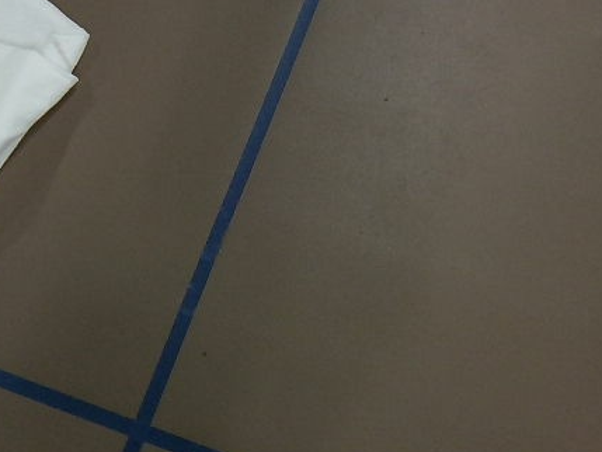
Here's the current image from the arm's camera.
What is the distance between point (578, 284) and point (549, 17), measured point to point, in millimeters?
197 mm
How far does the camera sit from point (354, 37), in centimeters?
46.7 cm
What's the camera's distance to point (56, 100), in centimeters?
43.0 cm
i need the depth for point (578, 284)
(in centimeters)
44.1 cm
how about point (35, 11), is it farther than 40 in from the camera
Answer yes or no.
No
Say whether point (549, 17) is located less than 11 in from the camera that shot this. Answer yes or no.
No
